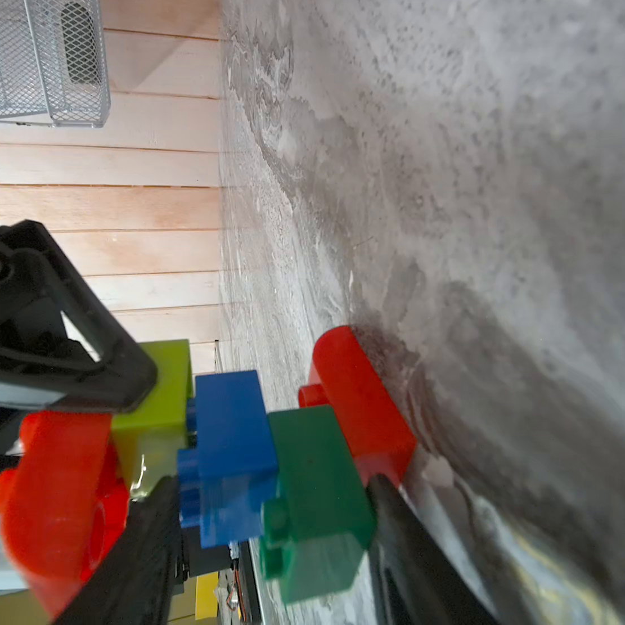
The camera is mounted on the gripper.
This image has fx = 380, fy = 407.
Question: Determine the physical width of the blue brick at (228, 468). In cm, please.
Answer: 2.4 centimetres

